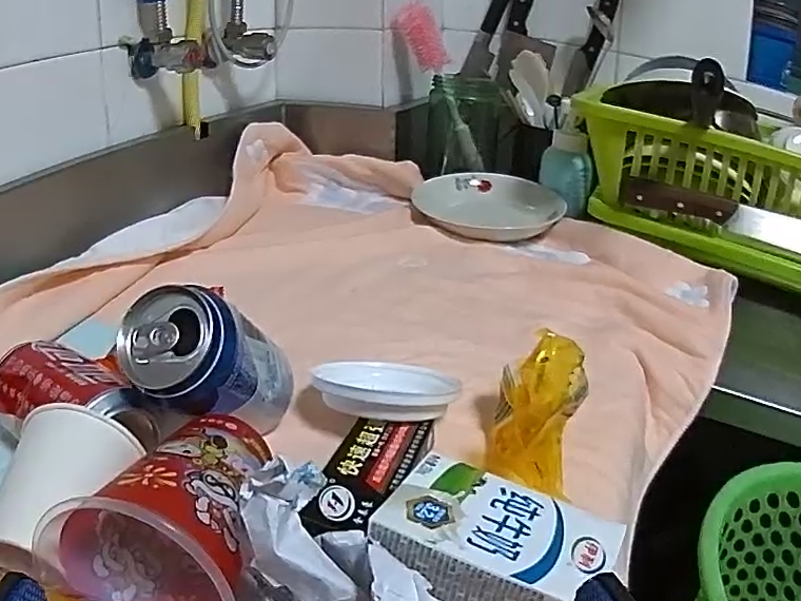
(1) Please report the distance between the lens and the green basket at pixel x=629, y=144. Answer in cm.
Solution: The green basket at pixel x=629, y=144 sits 59.3 centimeters from the camera.
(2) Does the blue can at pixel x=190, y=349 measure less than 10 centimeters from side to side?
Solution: Yes
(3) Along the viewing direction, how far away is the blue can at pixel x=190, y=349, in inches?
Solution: The estimated depth of the blue can at pixel x=190, y=349 from the camera is 12.2 inches.
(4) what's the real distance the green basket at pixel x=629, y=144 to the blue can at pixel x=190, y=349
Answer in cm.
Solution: The Euclidean distance from the green basket at pixel x=629, y=144 to the blue can at pixel x=190, y=349 measures 54.4 centimeters.
